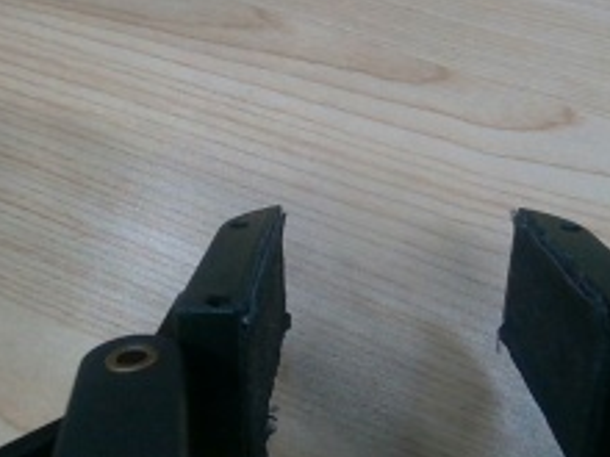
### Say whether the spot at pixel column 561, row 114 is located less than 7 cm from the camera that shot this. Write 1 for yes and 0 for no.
0

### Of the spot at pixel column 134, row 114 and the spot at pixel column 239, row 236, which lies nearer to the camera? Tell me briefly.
The spot at pixel column 239, row 236.

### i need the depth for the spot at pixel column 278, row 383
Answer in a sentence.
The spot at pixel column 278, row 383 sits about 11.3 cm away.

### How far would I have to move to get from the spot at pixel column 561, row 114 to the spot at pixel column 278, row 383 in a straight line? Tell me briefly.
Close to 9.7 cm.

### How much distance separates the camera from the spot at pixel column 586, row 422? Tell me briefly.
Approximately 7.1 cm.

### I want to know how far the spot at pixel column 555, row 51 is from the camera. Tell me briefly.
Roughly 16.0 cm from the viewpoint.

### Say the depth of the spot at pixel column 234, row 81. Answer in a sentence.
The camera is 15.1 cm from the spot at pixel column 234, row 81.

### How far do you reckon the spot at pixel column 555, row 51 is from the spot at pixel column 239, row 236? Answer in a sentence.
That's roughly 11.6 cm.

